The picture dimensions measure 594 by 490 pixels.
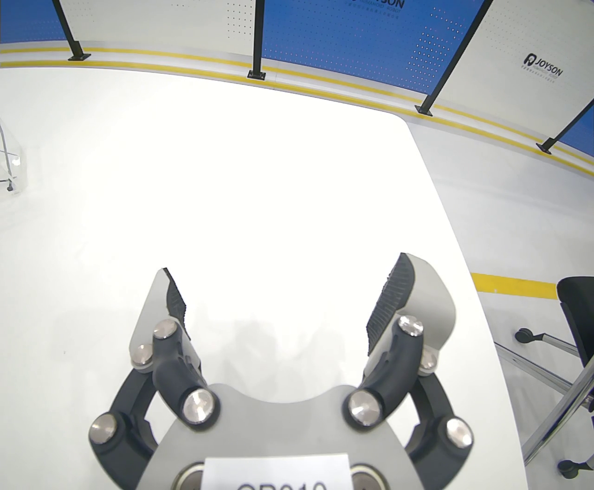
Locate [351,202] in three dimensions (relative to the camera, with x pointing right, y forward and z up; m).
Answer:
(0.074, 0.276, 0.040)

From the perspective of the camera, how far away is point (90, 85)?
0.36 metres

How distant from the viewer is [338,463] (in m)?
0.05

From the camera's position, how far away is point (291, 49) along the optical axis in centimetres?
130.0

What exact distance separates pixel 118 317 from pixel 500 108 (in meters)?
2.90

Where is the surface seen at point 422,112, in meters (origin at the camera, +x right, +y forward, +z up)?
(0.937, 1.535, 0.861)

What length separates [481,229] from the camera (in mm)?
1120

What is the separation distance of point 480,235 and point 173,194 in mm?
1386

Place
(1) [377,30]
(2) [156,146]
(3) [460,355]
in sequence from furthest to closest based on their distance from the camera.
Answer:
(1) [377,30] → (2) [156,146] → (3) [460,355]

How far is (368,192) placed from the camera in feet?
0.95

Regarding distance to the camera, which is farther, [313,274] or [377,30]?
[377,30]

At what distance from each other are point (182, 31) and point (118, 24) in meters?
0.39

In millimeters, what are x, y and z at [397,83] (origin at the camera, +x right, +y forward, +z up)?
(699, 1416, 986)

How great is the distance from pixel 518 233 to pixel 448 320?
1.61m

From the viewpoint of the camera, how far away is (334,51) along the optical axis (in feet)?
4.27

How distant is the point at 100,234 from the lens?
0.697 feet

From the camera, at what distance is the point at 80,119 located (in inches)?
12.02

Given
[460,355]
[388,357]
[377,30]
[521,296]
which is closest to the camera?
[388,357]

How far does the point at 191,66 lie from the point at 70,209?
1.58 meters

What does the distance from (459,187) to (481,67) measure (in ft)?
4.11

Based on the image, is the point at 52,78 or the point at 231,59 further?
the point at 231,59

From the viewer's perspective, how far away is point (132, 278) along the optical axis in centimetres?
19.4
